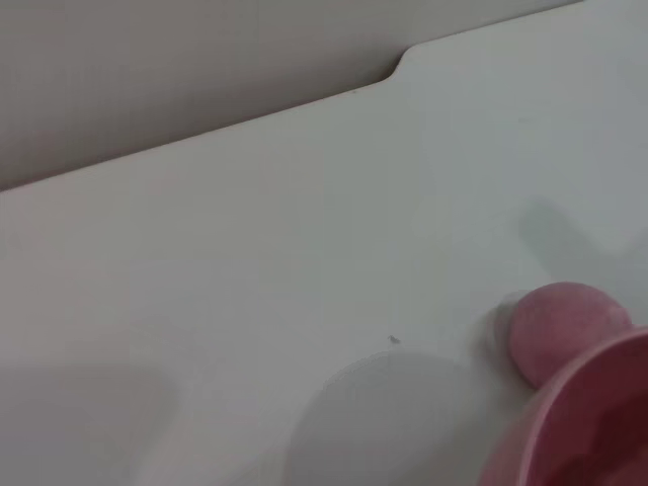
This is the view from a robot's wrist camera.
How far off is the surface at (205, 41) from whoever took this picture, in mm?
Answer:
351 mm
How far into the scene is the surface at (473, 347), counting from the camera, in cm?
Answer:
34.3 cm
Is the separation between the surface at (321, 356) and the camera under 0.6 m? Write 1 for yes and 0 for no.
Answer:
1
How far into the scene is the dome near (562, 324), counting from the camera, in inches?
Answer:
12.5 in
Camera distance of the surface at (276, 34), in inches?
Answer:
15.1 in
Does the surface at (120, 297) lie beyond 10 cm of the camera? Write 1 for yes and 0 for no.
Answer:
1
